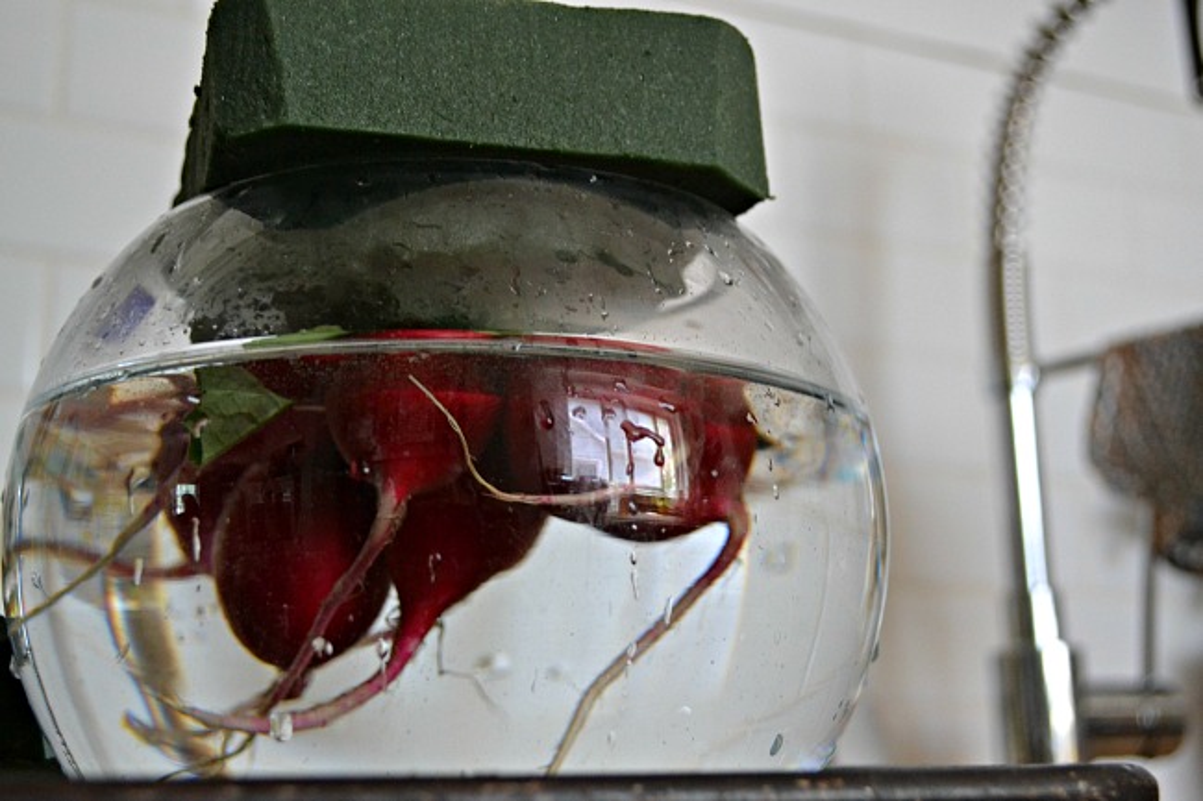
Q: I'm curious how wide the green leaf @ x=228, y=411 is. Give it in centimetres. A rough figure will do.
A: Maybe 4 centimetres.
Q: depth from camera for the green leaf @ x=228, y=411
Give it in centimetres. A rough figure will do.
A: Looks like 78 centimetres.
